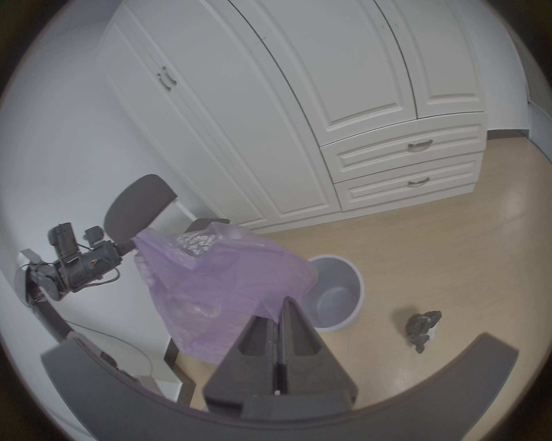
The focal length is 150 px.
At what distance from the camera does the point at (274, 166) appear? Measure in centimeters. 64.9 cm.
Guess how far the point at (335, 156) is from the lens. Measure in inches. 21.5 in.
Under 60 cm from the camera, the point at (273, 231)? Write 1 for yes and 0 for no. 0
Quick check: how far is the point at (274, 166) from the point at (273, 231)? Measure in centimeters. 51.0 cm.
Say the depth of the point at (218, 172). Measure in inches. 29.1 in.
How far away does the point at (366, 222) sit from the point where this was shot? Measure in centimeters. 71.4 cm.
